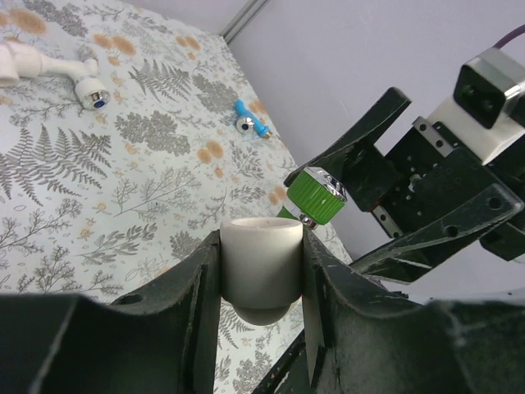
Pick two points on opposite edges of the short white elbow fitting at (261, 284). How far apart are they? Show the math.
Real size ≈ 4.5 cm
Edge pixels: (261, 217), (261, 325)
Size in pixels = 325 - 217 = 108 px
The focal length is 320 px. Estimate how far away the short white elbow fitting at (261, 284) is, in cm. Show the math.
Depth = focal length · real size / size in pixels = 320 · 4.5 / 108 = 13.3 cm
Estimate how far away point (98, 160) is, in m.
0.42
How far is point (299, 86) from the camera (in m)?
0.85
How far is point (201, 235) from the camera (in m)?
0.49
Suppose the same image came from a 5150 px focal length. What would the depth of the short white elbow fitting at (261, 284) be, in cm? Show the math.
Depth = focal length · real size / size in pixels = 5150 · 4.5 / 108 = 214.6 cm
